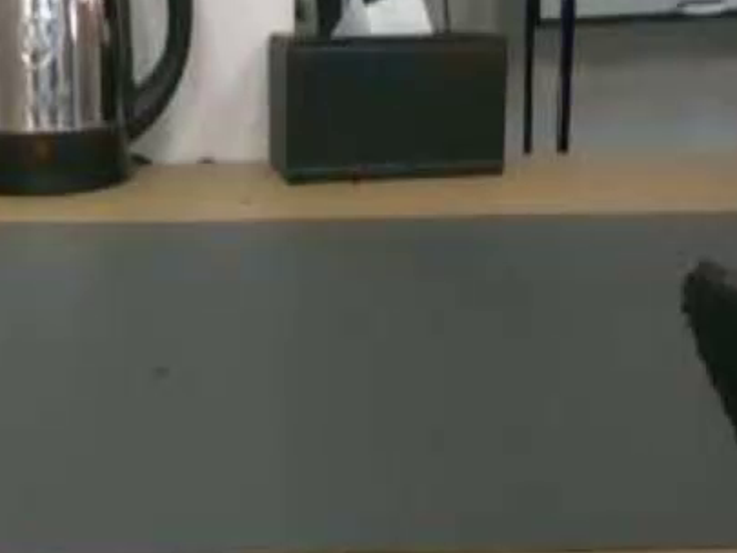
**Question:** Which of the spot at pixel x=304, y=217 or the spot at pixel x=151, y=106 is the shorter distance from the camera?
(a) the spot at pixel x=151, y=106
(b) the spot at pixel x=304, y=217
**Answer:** (b) the spot at pixel x=304, y=217

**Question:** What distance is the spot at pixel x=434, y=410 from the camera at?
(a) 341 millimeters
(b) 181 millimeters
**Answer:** (a) 341 millimeters

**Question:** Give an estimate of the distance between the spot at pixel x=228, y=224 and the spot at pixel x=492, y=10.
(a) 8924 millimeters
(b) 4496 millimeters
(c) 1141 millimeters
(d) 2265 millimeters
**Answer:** (d) 2265 millimeters

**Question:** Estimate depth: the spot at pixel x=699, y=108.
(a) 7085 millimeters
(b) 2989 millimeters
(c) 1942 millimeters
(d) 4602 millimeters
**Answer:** (b) 2989 millimeters

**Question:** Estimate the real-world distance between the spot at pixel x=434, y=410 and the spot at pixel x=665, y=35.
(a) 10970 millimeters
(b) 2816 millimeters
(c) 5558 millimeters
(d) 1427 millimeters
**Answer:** (b) 2816 millimeters

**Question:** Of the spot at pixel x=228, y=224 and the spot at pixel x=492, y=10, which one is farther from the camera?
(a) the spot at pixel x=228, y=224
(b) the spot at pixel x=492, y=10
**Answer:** (b) the spot at pixel x=492, y=10

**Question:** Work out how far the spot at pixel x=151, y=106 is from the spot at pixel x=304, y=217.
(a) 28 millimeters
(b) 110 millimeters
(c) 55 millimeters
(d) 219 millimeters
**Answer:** (d) 219 millimeters

